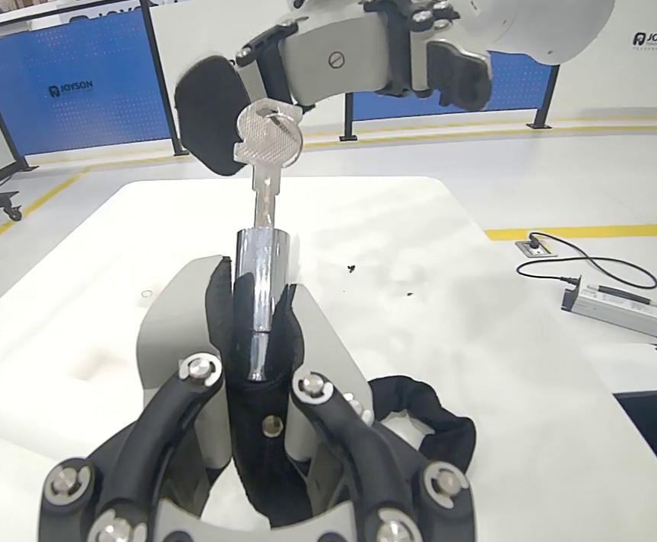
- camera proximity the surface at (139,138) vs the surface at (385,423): The surface at (385,423)
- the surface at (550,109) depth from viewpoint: 326.2 cm
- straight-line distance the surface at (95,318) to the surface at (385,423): 26.4 cm
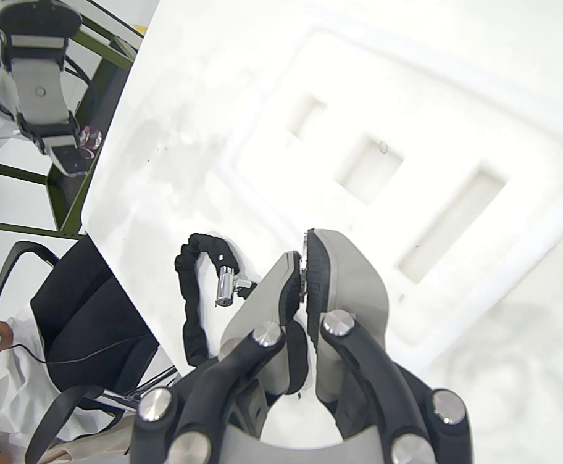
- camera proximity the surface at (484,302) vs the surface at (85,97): The surface at (484,302)
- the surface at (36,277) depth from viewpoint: 241.2 cm
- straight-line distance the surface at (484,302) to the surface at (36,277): 305.8 cm
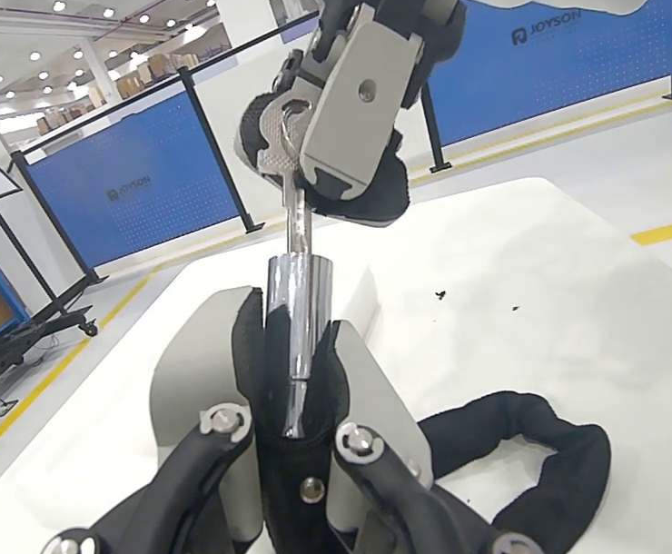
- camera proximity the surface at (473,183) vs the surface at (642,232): The surface at (642,232)
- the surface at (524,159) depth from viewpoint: 279.7 cm
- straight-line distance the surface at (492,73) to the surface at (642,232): 165.9 cm
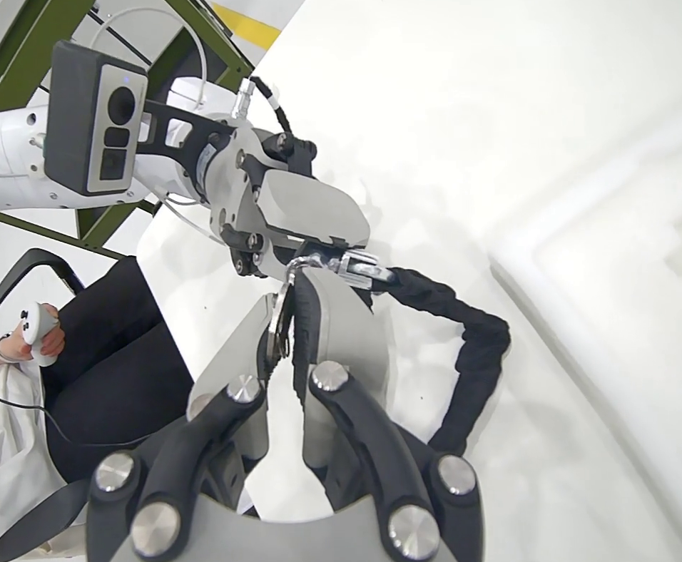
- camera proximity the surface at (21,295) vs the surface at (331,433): The surface at (331,433)
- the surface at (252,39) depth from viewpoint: 160.1 cm
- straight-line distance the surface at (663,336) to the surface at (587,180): 9.9 cm
